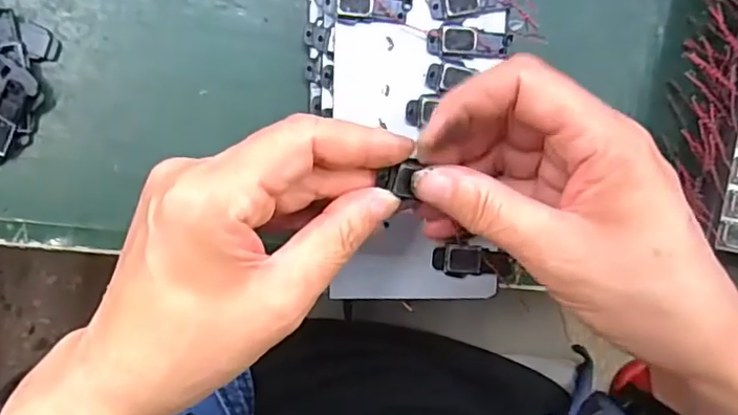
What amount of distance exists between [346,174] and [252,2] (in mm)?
129

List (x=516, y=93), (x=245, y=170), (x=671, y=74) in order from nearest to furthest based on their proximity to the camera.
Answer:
(x=245, y=170) → (x=516, y=93) → (x=671, y=74)

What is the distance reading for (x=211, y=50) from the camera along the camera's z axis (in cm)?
30.1

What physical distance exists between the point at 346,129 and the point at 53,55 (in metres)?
0.170

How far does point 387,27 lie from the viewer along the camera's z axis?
0.927 feet

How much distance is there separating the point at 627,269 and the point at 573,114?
5.5cm

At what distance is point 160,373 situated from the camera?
19.8 cm

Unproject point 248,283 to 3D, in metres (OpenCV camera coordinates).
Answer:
(-0.040, 0.025, 0.203)

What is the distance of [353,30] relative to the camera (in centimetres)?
28.1

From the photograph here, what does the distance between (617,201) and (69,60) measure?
0.832 feet

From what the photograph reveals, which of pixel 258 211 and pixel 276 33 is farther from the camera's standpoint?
pixel 276 33

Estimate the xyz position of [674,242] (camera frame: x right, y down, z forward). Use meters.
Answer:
(0.100, 0.012, 0.199)

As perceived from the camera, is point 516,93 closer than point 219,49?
Yes

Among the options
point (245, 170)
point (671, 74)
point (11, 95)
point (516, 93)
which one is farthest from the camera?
point (671, 74)

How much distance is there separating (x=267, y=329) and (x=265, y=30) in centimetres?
16.4

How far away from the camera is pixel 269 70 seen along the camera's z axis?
0.997 ft

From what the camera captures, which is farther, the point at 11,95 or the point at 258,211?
the point at 11,95

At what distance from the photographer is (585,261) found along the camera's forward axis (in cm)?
20.5

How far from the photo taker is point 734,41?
29.4 cm

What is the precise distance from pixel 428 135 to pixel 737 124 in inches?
6.68

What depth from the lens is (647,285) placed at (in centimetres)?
19.9

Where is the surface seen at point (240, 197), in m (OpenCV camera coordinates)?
(-0.040, -0.003, 0.191)

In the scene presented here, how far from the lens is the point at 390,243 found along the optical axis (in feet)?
0.944
